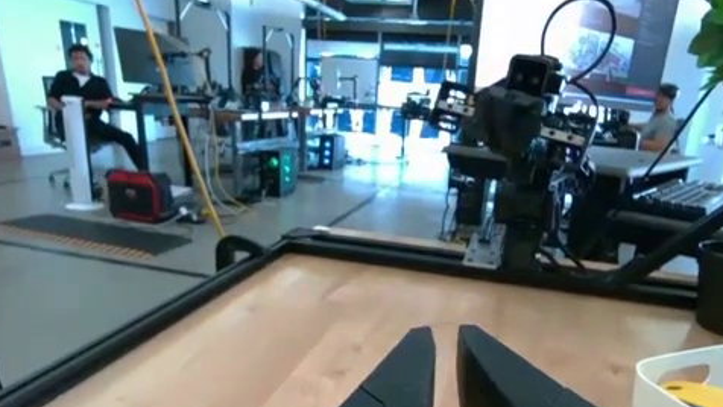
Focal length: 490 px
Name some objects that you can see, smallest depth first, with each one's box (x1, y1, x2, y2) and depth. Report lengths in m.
- black floor mat: [0, 214, 191, 258]; 3.340 m
- black computer monitor: [114, 27, 205, 90]; 4.358 m

